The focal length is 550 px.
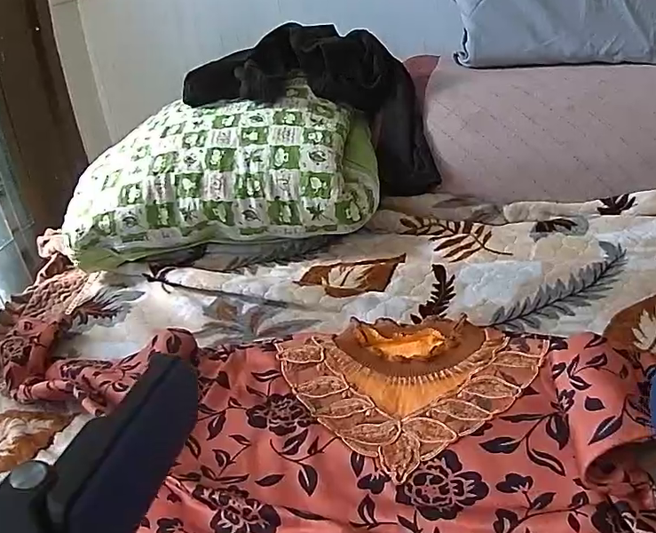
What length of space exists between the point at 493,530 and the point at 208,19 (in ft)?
3.742

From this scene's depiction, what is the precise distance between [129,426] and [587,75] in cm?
85.9

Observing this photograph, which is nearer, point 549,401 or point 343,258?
point 549,401

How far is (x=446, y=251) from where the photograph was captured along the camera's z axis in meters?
0.736

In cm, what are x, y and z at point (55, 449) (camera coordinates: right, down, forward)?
(-30.5, 20.6, 52.6)

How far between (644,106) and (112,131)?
1298mm

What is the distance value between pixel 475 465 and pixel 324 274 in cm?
36.3

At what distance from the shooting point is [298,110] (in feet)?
2.650

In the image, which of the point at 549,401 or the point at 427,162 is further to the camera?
the point at 427,162

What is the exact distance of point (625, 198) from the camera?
709 mm

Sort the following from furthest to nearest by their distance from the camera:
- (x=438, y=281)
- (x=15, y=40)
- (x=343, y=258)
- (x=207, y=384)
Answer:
(x=15, y=40) > (x=343, y=258) > (x=438, y=281) > (x=207, y=384)

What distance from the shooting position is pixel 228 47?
1.147 meters

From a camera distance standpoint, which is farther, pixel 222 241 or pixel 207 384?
pixel 222 241

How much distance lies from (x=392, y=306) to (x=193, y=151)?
1.227 ft

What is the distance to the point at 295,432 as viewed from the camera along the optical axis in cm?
49.4

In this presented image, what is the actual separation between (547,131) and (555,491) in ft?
1.799

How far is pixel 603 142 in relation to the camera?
71.4cm

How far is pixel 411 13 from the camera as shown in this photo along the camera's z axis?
0.973 m

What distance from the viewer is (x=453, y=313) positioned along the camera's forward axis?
625mm

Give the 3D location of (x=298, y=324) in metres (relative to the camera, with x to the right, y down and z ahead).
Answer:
(-0.036, 0.071, 0.666)

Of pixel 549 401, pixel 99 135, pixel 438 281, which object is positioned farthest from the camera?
pixel 99 135

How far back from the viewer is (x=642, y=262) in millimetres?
602

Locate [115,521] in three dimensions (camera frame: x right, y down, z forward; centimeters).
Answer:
(-3.9, 4.6, 8.5)
